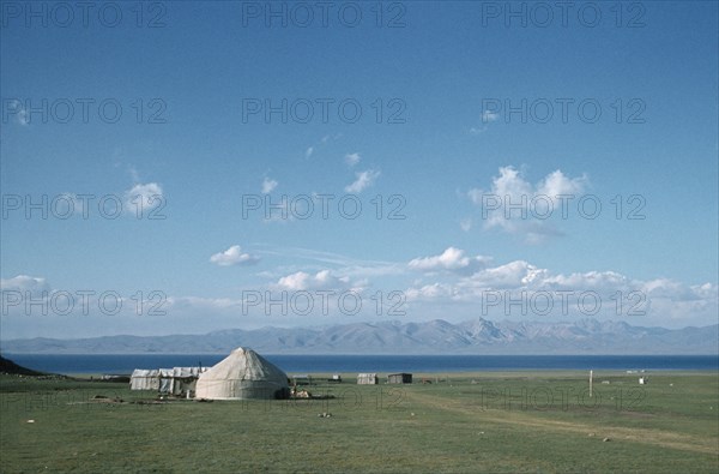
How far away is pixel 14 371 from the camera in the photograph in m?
75.8

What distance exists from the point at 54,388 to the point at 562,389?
41.7 meters

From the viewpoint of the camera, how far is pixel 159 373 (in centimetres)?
6719

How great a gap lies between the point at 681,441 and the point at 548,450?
6187 millimetres

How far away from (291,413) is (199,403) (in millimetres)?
9919

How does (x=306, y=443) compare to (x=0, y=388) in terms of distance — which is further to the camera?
(x=0, y=388)

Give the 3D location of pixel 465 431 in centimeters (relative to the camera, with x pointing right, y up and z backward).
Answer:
(402, -736, -2803)

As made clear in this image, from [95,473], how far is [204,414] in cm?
1841

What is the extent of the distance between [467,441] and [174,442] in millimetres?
9733

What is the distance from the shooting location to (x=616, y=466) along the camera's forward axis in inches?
775

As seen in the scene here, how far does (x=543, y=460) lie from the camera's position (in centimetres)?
2070

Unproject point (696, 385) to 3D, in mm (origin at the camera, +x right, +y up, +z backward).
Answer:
(31413, -13837, -68875)

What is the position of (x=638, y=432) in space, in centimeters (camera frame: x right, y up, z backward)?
(1062, -744, -2819)

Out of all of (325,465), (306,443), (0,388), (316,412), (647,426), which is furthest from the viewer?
(0,388)

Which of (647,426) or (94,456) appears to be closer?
(94,456)

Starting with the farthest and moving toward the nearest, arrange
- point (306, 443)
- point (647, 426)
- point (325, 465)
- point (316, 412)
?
point (316, 412)
point (647, 426)
point (306, 443)
point (325, 465)

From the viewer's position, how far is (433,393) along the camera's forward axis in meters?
57.8

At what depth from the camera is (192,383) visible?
56219mm

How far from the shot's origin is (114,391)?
185ft

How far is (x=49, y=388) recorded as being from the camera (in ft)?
180

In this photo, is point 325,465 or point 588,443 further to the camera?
point 588,443

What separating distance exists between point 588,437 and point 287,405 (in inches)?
885

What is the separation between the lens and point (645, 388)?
2534 inches
